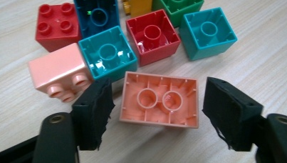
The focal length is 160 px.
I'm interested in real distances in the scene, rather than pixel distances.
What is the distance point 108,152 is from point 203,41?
0.11 metres

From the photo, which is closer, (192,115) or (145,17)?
(192,115)

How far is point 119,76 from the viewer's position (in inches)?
4.55

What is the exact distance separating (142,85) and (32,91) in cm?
8.9

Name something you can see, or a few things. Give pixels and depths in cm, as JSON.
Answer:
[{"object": "worktop", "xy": [265, 66], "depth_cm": 13.1}]

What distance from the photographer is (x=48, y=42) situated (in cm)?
11.9

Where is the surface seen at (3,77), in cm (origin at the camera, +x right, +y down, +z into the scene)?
(-11.3, -0.4, 12.5)

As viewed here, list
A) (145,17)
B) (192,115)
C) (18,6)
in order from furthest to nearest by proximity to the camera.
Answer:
(18,6) → (145,17) → (192,115)

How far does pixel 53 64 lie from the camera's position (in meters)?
0.09

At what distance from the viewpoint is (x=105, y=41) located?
11.7 centimetres

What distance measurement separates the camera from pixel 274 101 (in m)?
0.12

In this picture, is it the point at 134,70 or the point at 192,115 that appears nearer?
the point at 192,115

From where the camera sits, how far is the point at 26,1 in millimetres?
149

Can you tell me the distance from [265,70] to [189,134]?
86 millimetres

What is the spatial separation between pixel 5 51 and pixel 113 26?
9.5 centimetres

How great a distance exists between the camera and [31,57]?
131 mm

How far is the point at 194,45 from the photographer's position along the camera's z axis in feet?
0.37

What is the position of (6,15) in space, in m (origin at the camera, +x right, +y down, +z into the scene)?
(-0.127, -0.061, 0.144)
